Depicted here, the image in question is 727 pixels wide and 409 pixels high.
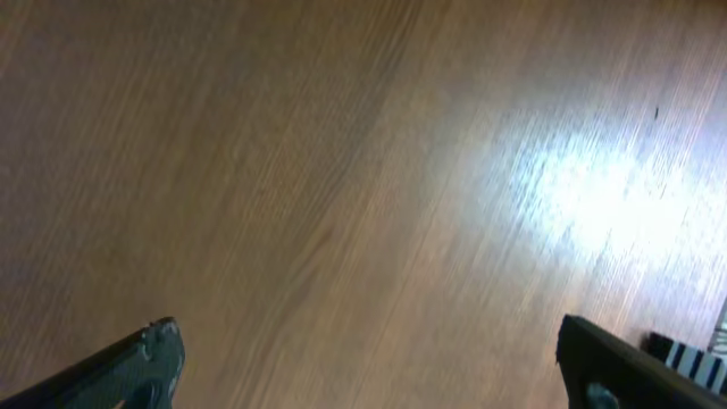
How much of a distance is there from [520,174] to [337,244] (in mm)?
173

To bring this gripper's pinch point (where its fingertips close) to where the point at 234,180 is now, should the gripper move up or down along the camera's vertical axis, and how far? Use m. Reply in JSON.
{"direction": "up", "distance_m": 0.053}

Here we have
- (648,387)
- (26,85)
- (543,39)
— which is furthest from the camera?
(543,39)

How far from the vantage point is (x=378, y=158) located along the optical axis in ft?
1.022

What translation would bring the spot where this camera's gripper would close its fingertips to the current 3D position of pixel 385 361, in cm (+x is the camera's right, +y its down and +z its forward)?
(2.2, 10.1, 22.0)

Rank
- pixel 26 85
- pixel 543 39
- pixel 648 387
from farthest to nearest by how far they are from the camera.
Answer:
pixel 543 39, pixel 26 85, pixel 648 387

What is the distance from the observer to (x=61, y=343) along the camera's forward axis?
11.22 inches

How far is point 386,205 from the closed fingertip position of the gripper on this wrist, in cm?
22.2

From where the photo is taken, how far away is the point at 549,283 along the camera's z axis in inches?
13.03

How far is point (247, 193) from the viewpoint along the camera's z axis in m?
0.299

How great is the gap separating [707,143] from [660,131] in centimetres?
5.1

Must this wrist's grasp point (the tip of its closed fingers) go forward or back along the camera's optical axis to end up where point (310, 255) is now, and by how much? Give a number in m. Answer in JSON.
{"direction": "forward", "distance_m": 0.211}

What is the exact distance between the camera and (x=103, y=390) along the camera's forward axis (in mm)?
68

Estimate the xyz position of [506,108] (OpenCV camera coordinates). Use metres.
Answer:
(0.129, -0.083, 0.324)

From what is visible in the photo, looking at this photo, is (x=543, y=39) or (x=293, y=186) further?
(x=543, y=39)

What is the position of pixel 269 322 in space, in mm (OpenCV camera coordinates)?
(-74, 98, 303)

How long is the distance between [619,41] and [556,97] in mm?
83

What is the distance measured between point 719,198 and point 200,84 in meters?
0.486

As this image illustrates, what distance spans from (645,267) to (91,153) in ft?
1.615

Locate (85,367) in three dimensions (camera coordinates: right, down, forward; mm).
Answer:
(-51, 30, 67)

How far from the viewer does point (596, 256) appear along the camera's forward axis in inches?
13.25

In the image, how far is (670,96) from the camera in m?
0.343

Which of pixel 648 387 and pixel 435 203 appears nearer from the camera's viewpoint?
pixel 648 387

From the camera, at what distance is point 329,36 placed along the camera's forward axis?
30.5 cm

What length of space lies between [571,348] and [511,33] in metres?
0.311

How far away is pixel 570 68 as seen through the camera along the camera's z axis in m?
0.331

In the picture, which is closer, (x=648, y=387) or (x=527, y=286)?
(x=648, y=387)
